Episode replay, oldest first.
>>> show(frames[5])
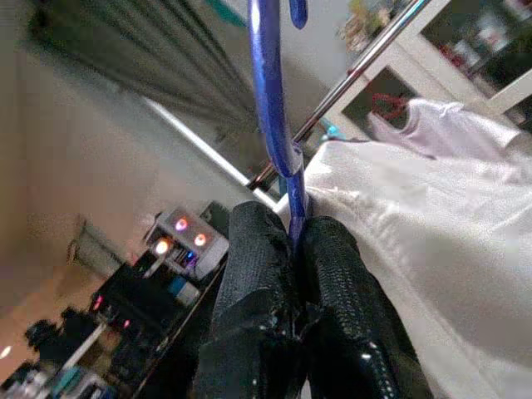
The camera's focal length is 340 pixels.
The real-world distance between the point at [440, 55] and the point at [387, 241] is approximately forty-four inches.
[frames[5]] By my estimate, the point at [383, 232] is four inches from the camera.
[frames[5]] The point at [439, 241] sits four inches from the camera.
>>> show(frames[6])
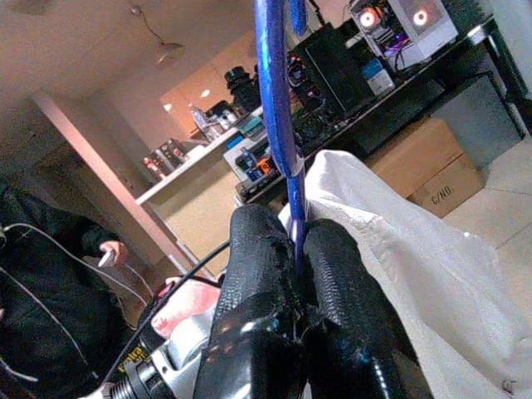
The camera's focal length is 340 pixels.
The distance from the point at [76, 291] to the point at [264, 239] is forty-seven inches.
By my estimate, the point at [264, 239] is three inches from the camera.
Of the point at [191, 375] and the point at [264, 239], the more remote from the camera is the point at [191, 375].
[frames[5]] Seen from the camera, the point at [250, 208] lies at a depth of three inches.
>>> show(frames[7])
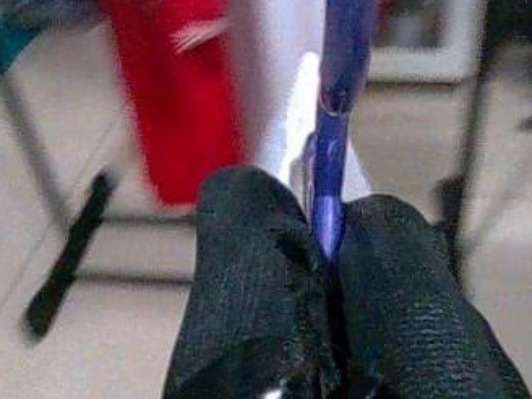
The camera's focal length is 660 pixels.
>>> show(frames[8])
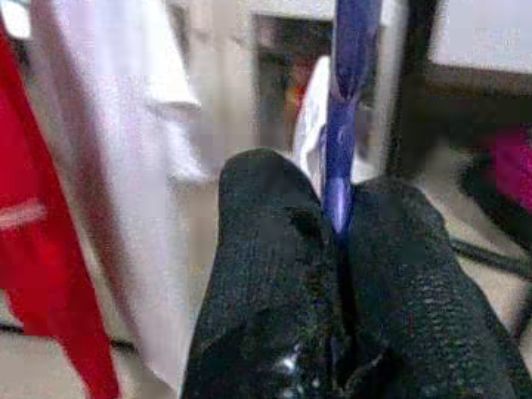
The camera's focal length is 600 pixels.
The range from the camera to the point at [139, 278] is twenty-six inches.
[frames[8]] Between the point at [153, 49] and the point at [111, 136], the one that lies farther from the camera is the point at [111, 136].
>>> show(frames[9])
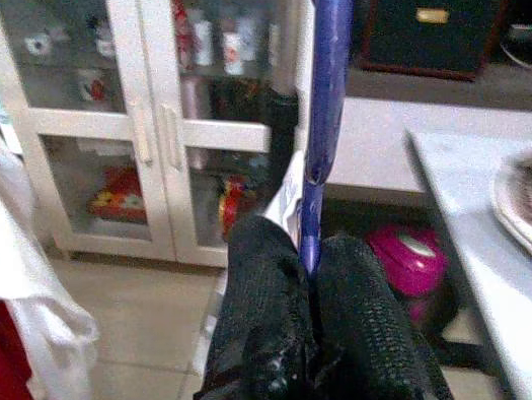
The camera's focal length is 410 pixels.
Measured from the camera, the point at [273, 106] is fourteen inches away.
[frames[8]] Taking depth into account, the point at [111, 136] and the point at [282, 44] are twenty-six inches apart.
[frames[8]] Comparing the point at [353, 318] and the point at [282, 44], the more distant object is the point at [282, 44].
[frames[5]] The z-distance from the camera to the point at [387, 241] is four inches.
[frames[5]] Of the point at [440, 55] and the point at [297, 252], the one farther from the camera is the point at [440, 55].
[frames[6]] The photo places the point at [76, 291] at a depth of forty-one inches.
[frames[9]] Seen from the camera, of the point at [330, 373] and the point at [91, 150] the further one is the point at [91, 150].
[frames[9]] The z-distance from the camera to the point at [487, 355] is nine inches.
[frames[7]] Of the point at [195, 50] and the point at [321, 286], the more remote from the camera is the point at [195, 50].
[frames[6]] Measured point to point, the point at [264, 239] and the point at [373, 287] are one inch apart.
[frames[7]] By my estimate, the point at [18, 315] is forty-four inches from the camera.
